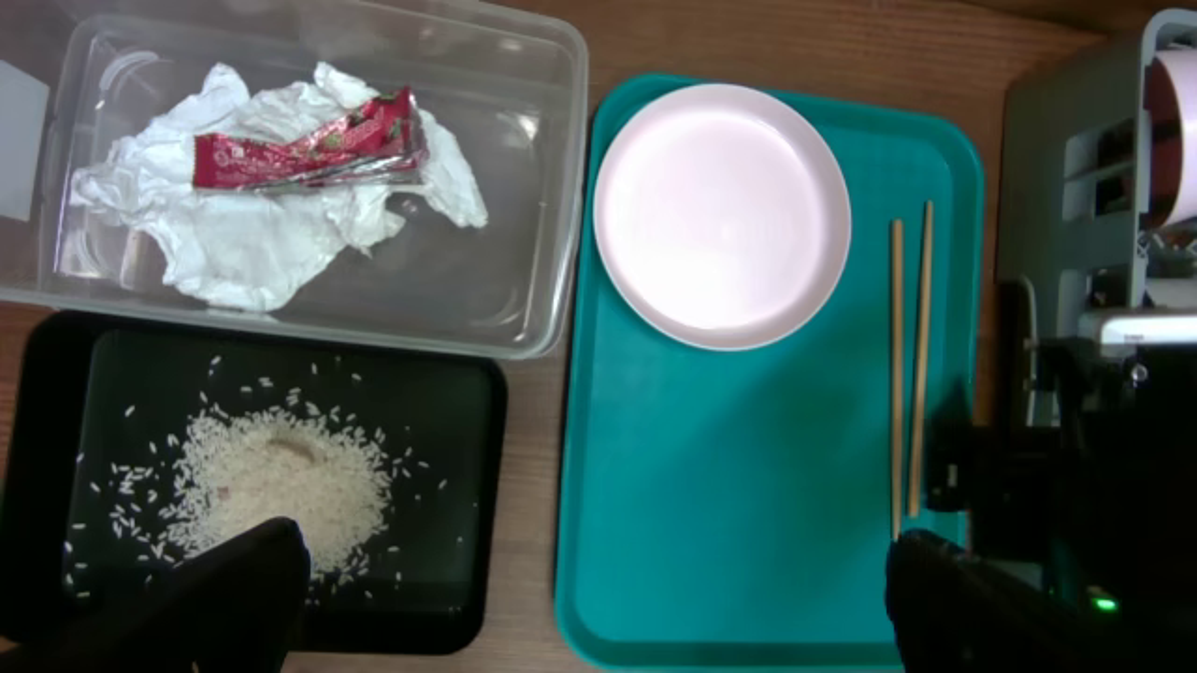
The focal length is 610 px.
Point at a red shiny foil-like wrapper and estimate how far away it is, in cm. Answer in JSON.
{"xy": [367, 148], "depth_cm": 36.2}
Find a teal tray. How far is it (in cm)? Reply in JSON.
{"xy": [724, 541], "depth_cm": 43.7}
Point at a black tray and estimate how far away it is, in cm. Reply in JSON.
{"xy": [109, 365], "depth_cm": 37.7}
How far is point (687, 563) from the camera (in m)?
0.43
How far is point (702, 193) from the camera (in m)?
0.44
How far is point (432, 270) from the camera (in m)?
0.41
